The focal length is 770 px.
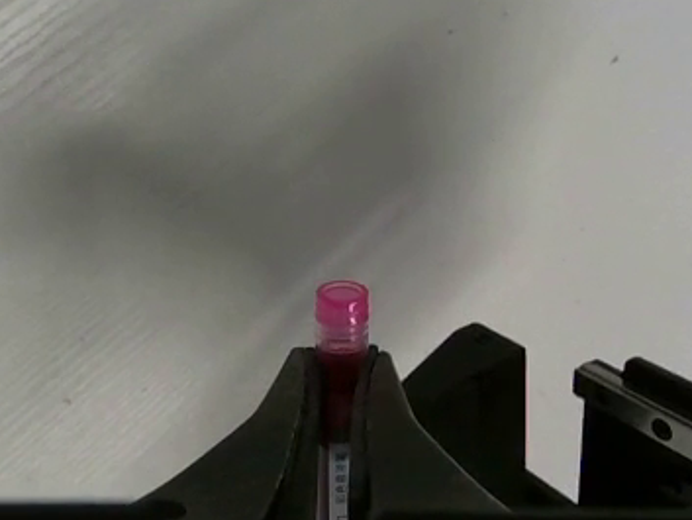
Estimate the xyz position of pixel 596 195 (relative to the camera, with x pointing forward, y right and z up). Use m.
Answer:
(0.466, 0.154, 0.040)

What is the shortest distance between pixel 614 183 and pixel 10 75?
36.1 centimetres

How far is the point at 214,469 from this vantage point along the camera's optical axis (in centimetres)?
8.7

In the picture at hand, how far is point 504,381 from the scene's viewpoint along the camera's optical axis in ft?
0.699

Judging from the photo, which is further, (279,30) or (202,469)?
(279,30)

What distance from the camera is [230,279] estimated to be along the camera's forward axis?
30.7 cm

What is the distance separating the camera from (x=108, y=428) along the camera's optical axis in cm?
29.3

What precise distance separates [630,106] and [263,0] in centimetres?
27.1

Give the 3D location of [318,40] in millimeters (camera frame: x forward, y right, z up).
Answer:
(296, -10, 84)

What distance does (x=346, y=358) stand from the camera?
133mm

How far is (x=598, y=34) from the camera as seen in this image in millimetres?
412

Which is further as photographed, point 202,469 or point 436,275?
point 436,275

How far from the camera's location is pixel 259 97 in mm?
287

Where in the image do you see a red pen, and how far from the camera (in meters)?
(340, 324), 0.132 meters

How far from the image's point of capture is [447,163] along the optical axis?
1.207 feet

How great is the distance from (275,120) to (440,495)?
0.763 ft

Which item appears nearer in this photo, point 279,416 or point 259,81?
point 279,416

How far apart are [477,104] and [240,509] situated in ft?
1.042
